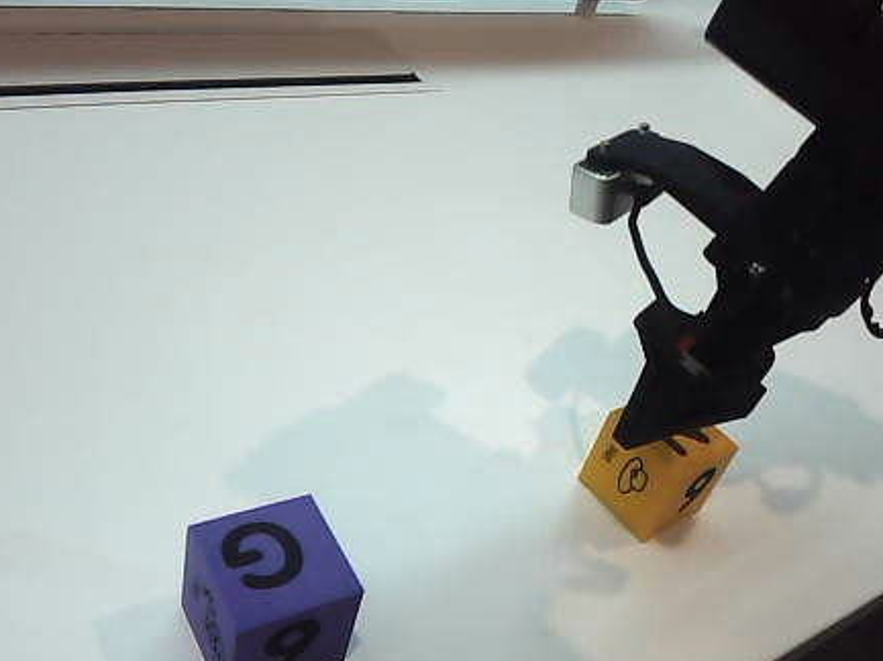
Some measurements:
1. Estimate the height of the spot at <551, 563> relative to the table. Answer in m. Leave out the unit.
0.000
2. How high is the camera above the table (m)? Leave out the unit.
0.336
